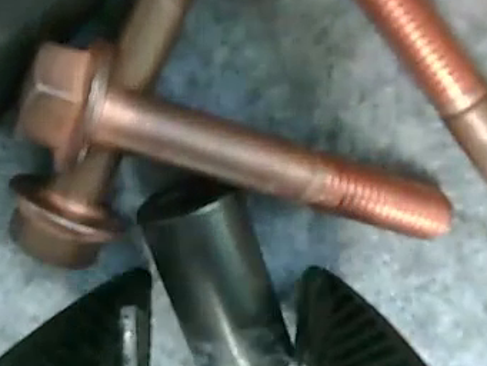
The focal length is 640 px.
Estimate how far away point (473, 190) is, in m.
0.119
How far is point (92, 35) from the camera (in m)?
0.110
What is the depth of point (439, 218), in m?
0.111
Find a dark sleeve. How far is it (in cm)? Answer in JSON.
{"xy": [219, 285], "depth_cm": 10.7}
